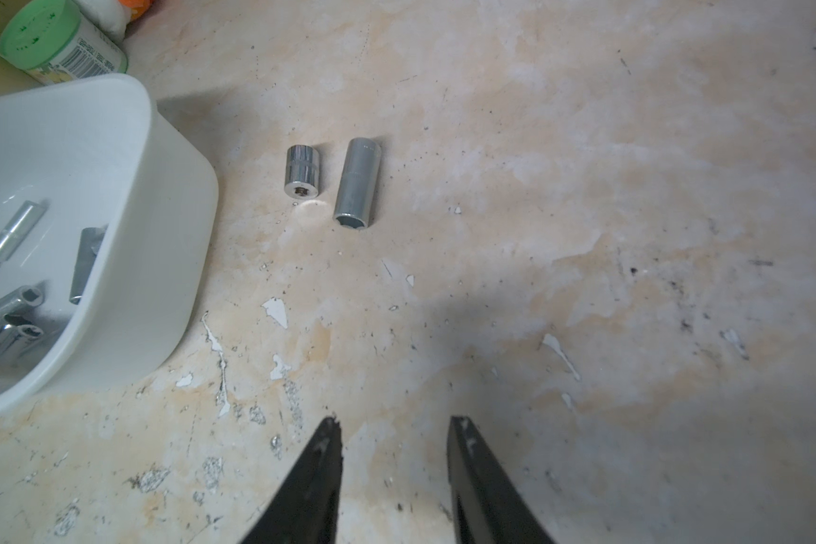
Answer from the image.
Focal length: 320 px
move to the short socket at pixel (303, 159) in tool frame: Left by 4.9 centimeters, then up by 5.1 centimeters, then forward by 12.8 centimeters.
